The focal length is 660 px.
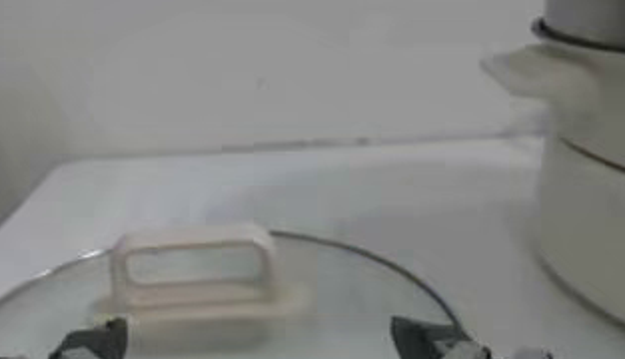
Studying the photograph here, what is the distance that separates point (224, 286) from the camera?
35.0 centimetres

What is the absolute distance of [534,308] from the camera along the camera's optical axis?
39.4 cm

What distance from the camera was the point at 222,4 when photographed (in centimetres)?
65.0

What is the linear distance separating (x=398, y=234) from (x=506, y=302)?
4.30 inches

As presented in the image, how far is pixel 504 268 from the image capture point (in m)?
0.44

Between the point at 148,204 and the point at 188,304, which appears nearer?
the point at 188,304

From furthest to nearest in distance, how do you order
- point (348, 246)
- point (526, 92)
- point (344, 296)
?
point (348, 246) → point (344, 296) → point (526, 92)

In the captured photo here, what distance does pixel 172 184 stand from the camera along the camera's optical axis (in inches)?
23.89

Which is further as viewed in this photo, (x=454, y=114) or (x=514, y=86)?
(x=454, y=114)

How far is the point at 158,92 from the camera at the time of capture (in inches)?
26.61

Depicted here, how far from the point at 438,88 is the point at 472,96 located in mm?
36

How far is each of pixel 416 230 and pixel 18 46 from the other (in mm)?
444

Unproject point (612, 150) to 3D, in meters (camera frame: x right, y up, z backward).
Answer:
(0.148, 0.014, -0.348)

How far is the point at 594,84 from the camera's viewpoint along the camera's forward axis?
1.124 feet

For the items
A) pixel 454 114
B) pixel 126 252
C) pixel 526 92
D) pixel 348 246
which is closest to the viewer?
pixel 126 252

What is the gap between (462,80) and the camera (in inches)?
27.34

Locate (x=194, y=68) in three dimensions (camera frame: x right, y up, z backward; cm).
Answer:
(-12.3, 11.5, -67.0)

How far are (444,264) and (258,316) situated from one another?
0.16 metres

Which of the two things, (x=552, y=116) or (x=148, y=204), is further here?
(x=148, y=204)

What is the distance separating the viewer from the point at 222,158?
676 mm

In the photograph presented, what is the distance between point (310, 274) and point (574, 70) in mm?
194

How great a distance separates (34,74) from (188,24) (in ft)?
0.56

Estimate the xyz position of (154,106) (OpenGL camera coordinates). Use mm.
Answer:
(-168, 77, -681)
